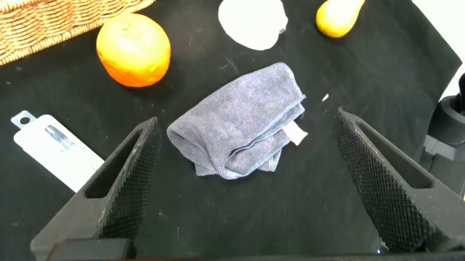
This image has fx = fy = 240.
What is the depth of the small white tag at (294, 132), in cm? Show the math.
Actual size ≈ 2.8 cm
Opposite edges: (286, 125), (302, 139)
Size in pixels = sqrt((302 - 286)^2 + (139 - 125)^2) = 21 px
Distance from the camera = focal length * actual size / size in pixels = 240 * 2.8 / 21 = 32.0 cm
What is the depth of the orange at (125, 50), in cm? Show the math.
Actual size ≈ 6.7 cm
Opposite edges: (97, 50), (170, 50)
Size in pixels = 170 - 97 = 73 px
Distance from the camera = focal length * actual size / size in pixels = 240 * 6.7 / 73 = 22.0 cm
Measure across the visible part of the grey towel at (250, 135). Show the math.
Actual size ≈ 12.0 cm
Opposite edges: (219, 88), (274, 170)
Size in pixels = sqrt((274 - 219)^2 + (170 - 88)^2) = 99 px
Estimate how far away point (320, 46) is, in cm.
41.5
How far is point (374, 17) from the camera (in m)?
0.516
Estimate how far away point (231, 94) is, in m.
0.292
